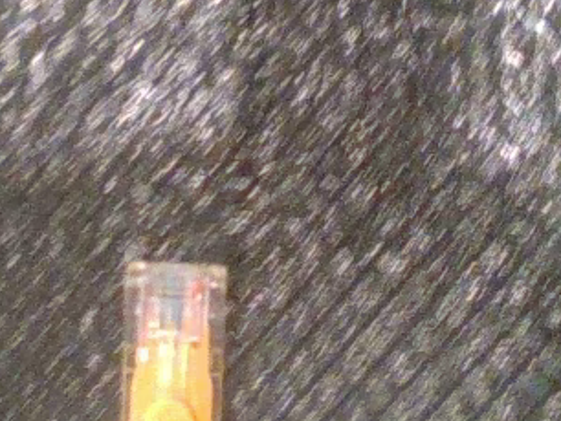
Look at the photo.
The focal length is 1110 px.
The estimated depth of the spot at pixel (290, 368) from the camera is 287 mm.
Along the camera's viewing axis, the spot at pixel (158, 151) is 286 mm out.
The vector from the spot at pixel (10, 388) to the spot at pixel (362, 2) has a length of 136 mm.
